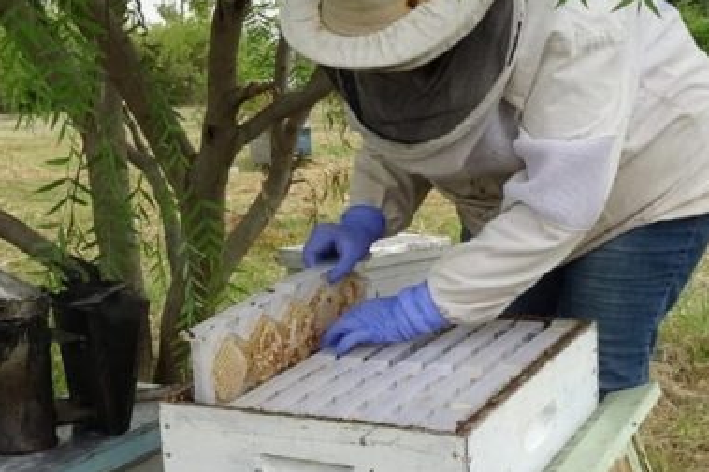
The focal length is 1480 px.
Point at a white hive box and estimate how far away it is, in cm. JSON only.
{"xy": [393, 435], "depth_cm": 169.0}
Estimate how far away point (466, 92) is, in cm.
211.7
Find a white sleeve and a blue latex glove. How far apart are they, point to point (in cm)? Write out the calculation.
White sleeve: pixel (550, 171), depth ≈ 207.0 cm
Blue latex glove: pixel (386, 319), depth ≈ 213.1 cm
Gap in the image plane ≈ 31.1 cm
Depth gap = 213.1 − 207.0 = 6.1 cm
Distance = √(gap in the image plane² + depth gap²) = √(31.1² + 6.1²) = 31.7 cm
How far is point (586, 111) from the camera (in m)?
2.096
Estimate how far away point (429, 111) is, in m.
2.160
